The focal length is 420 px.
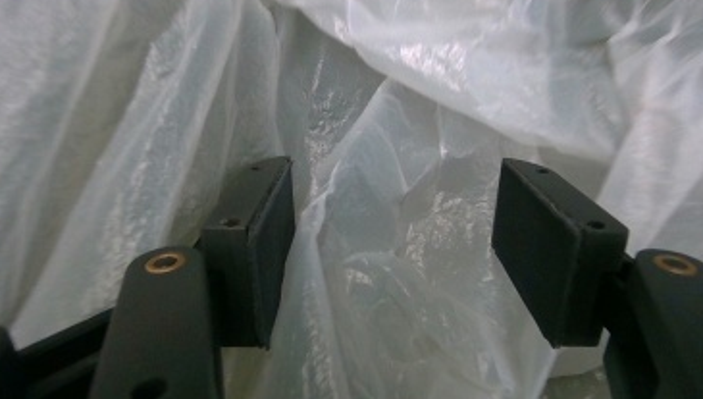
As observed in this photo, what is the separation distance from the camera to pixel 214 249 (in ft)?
0.260

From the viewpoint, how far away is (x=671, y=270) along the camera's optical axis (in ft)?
0.231

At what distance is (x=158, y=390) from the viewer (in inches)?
2.08

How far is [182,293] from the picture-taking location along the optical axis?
68mm

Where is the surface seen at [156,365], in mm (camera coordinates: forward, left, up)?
(55, 25, -21)

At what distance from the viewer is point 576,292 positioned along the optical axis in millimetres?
80

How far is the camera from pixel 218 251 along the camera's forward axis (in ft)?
0.261

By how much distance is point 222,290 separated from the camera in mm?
81

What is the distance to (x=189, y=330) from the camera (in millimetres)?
60

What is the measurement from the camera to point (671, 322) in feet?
0.194
